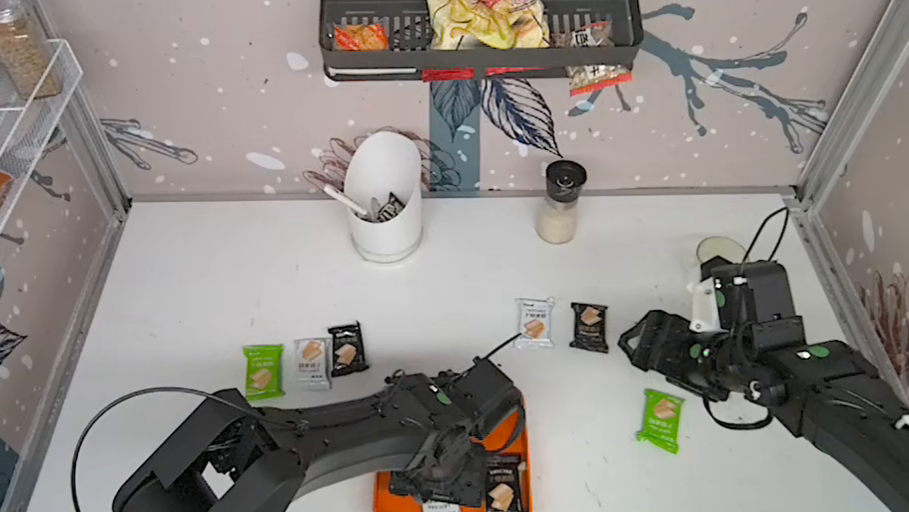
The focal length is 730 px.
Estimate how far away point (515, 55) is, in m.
0.909
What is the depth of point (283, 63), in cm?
108.7
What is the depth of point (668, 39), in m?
1.087
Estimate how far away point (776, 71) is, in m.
1.122
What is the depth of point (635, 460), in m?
0.929
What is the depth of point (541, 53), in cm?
91.0
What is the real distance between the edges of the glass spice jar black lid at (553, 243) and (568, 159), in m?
0.139
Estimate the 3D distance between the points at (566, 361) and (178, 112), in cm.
70.9
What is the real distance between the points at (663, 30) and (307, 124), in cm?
56.7
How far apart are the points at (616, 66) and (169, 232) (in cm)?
76.2
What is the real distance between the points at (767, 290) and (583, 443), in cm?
37.1
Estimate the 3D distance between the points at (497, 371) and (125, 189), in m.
0.807
